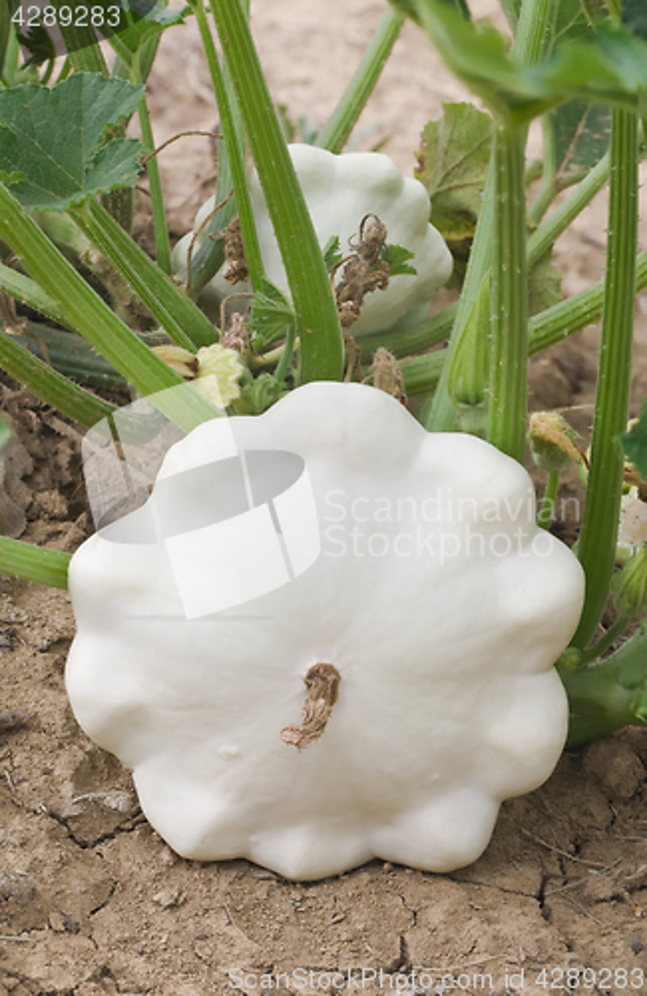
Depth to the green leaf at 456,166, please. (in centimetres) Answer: I'd say 75.1cm.
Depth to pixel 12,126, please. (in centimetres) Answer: I'd say 51.9cm.
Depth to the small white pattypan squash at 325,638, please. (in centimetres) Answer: I'd say 51.1cm.
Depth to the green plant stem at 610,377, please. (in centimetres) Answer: I'd say 52.6cm.
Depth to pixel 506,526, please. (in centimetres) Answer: I'd say 52.5cm.
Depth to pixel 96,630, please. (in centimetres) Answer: I'd say 53.5cm.
